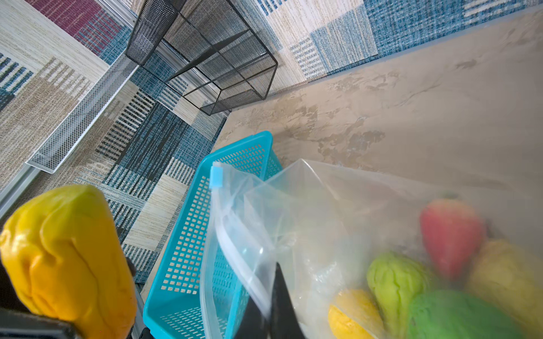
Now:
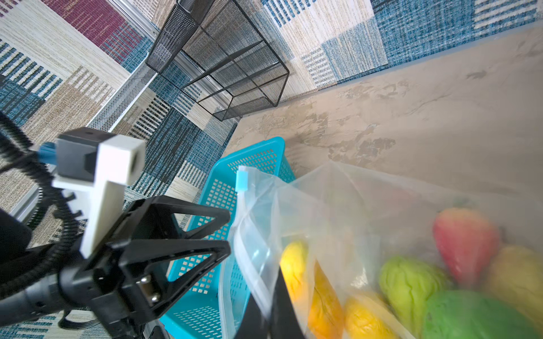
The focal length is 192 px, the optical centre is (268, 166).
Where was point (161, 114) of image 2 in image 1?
[146, 109]
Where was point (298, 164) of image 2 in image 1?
[288, 159]
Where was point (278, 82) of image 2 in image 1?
[266, 74]
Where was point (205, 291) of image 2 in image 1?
[194, 292]
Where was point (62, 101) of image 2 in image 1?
[34, 96]
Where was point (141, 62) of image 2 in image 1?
[121, 53]
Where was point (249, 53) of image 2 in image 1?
[235, 44]
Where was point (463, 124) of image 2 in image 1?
[453, 115]
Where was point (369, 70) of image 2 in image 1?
[359, 61]
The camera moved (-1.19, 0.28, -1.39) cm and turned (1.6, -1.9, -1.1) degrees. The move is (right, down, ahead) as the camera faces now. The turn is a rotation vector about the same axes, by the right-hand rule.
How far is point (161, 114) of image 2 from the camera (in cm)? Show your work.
Same point in image 1: (146, 109)
Lens distortion: small
Without the rotation = (146, 109) rotated by (-1.6, 1.9, 1.1) degrees = (157, 114)
Disparity in x = 157 - 161 = -4 px, too small to triangulate
Depth: about 72.4 cm
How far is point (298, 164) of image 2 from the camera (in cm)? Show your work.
Same point in image 1: (288, 159)
Lens distortion: small
Without the rotation = (288, 159) rotated by (-1.6, 1.9, 1.1) degrees = (295, 165)
Disparity in x = 295 - 298 = -3 px, too small to triangulate
Depth: about 47.6 cm
